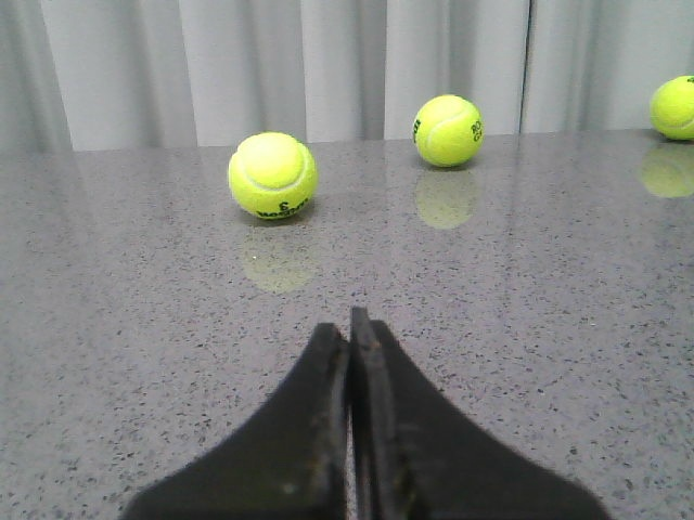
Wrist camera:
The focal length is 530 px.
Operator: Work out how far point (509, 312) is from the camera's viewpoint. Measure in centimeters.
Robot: approximately 28.4 centimeters
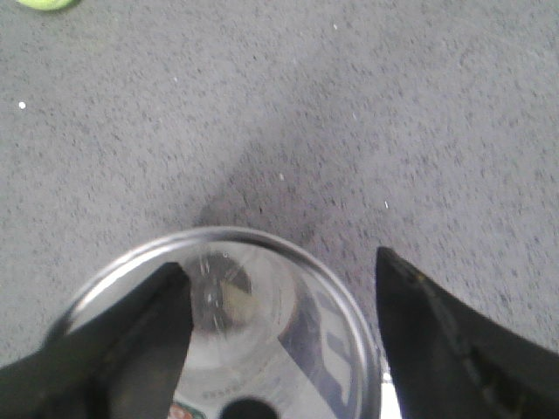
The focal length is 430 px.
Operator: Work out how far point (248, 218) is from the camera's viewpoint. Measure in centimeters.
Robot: approximately 31.1 centimeters
